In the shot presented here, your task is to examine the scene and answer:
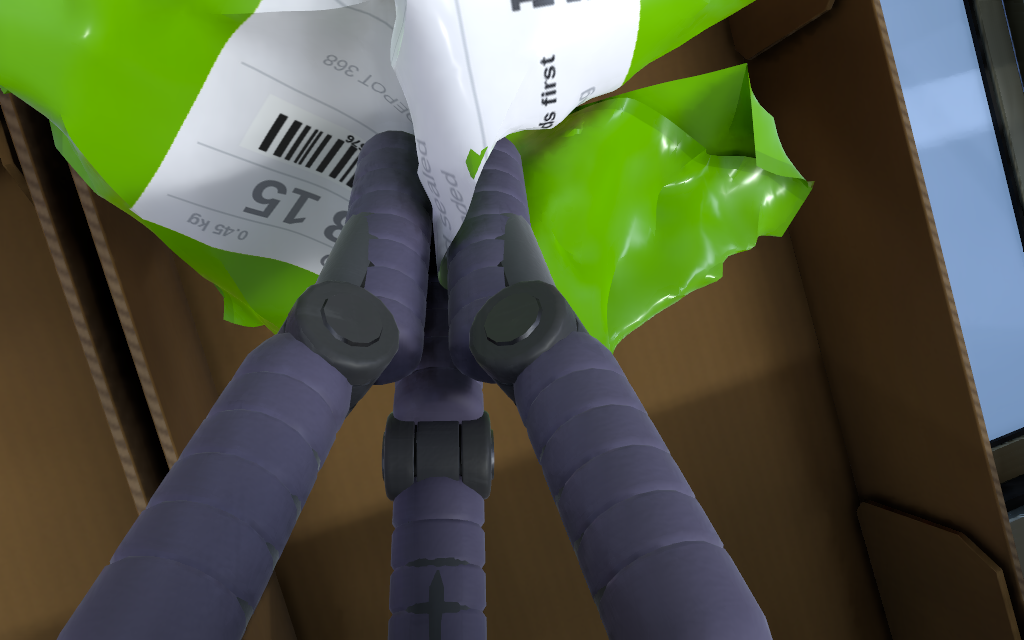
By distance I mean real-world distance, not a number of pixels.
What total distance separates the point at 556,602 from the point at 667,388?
122 mm

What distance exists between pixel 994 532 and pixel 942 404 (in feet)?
0.19

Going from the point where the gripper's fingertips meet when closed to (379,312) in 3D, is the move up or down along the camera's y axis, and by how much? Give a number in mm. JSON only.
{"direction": "down", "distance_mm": 18}

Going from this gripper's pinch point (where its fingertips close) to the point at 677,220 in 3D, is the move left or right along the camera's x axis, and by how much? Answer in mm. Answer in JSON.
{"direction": "right", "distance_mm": 52}

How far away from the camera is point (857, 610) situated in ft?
1.31

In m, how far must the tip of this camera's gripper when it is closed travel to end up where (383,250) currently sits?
0.03

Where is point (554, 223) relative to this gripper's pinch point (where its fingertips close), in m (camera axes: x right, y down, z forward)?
(0.021, 0.000, 0.012)

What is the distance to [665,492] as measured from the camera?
71 millimetres

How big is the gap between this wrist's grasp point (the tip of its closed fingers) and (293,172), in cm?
3.6

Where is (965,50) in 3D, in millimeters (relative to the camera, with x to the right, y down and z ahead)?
(418, -249, 664)

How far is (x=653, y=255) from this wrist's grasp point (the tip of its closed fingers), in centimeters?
6.1

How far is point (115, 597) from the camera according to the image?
60 millimetres

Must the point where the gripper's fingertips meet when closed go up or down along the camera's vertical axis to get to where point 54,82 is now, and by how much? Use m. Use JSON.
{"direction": "up", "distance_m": 0.019}

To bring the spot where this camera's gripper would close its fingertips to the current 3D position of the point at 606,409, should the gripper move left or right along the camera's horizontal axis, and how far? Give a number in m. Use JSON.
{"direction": "right", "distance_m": 0.023}

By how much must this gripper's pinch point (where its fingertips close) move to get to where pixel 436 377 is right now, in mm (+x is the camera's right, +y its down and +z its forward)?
(1, 27, -21)

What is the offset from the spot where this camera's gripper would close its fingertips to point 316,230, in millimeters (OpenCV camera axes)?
(-30, -1, 28)

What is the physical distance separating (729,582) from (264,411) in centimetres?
4.9

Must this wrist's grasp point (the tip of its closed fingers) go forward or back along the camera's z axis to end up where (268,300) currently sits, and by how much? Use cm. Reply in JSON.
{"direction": "forward", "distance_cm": 3.8}

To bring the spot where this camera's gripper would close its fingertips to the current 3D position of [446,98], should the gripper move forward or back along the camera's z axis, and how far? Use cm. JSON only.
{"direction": "back", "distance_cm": 3.2}

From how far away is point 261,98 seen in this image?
5.08 inches
